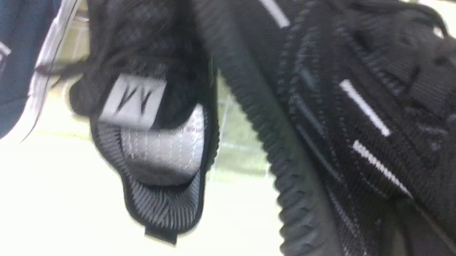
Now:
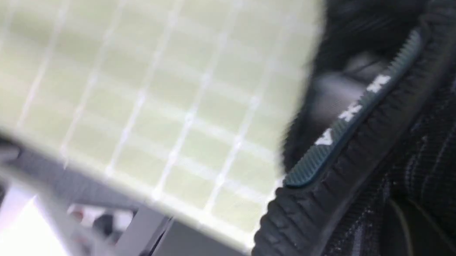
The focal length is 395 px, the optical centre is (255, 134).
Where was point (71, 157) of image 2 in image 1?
out of view
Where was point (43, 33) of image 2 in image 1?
out of view
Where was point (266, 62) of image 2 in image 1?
out of view
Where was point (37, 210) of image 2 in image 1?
out of view
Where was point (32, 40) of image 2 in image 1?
out of view
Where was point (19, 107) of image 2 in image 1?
out of view
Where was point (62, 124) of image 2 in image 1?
out of view
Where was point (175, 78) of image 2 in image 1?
out of view
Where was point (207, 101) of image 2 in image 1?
out of view
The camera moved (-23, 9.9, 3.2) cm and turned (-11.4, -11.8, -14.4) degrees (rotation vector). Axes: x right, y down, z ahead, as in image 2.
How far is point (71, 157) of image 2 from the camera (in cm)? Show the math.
In image 1: out of view, so can't triangulate
Depth ≈ 36.8 cm
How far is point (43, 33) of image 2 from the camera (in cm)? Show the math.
In image 1: out of view, so can't triangulate
Depth ≈ 36.3 cm
